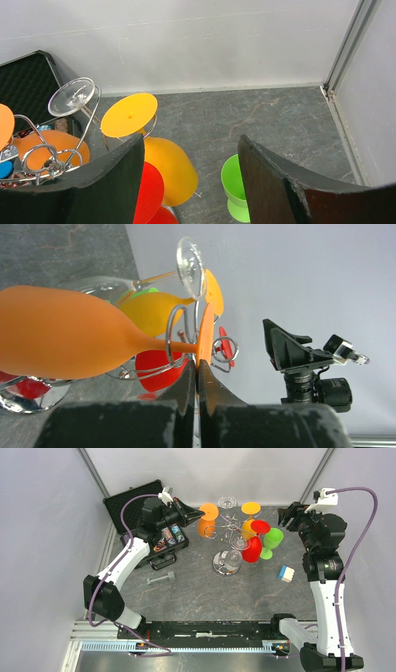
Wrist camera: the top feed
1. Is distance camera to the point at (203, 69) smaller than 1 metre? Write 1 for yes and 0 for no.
1
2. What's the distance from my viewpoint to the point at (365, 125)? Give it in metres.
0.557 metres
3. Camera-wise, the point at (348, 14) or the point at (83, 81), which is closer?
the point at (83, 81)
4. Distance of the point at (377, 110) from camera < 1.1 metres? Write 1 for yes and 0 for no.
1
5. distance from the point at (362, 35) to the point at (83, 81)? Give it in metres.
0.610 metres
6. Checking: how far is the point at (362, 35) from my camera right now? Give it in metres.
0.545 metres
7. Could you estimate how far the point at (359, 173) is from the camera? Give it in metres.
0.523 metres
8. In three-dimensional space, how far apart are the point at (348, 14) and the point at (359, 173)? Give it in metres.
0.369 metres
